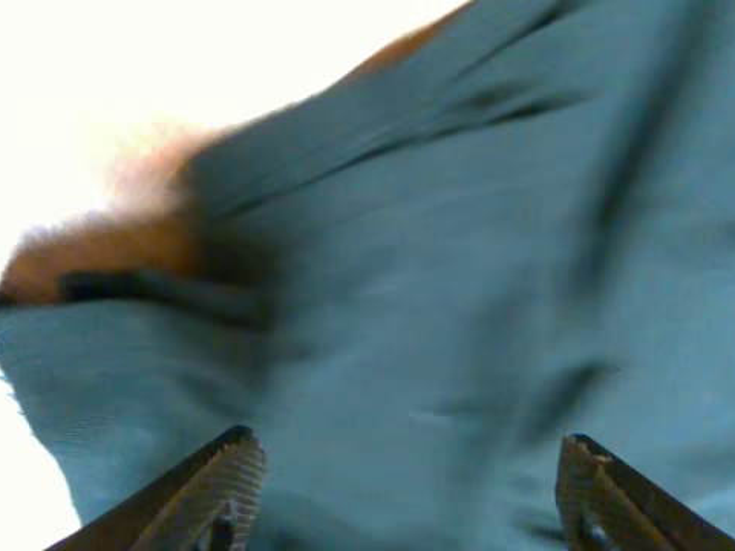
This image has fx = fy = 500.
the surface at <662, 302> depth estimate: 22.1 centimetres
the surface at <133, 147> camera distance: 12.4 centimetres
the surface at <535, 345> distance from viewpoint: 19.8 centimetres
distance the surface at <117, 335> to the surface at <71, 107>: 5.7 centimetres
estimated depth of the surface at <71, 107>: 11.7 centimetres
